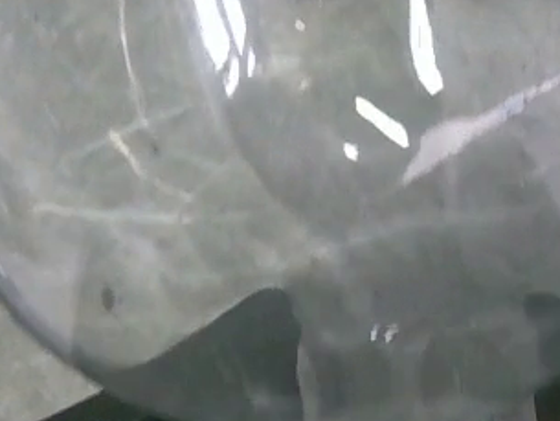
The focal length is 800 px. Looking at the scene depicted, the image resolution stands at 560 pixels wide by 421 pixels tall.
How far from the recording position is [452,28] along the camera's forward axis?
0.137 meters

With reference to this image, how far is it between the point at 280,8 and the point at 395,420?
8.1 cm

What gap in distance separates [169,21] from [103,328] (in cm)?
6.2

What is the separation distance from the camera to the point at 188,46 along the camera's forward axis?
0.491 feet

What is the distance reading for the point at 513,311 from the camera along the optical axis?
14.6 cm

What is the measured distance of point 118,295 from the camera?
16.5 cm

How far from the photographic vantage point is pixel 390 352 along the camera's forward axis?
153mm

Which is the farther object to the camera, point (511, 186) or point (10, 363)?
point (10, 363)

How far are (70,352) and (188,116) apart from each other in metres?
0.056

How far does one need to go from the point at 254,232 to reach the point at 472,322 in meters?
0.045

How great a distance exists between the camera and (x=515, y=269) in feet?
0.471

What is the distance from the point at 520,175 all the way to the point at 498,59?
21 mm

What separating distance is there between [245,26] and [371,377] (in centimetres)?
7.0

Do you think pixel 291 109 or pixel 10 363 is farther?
pixel 10 363

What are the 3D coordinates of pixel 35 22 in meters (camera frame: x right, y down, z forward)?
(-0.043, -0.034, 0.156)

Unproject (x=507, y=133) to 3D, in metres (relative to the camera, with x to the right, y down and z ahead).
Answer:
(0.041, -0.014, 0.138)

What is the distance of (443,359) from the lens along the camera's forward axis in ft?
0.496

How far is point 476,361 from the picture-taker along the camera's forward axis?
5.90 inches

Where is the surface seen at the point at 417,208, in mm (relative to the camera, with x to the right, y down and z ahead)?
(26, 0, 145)

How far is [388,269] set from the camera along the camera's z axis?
0.149 m
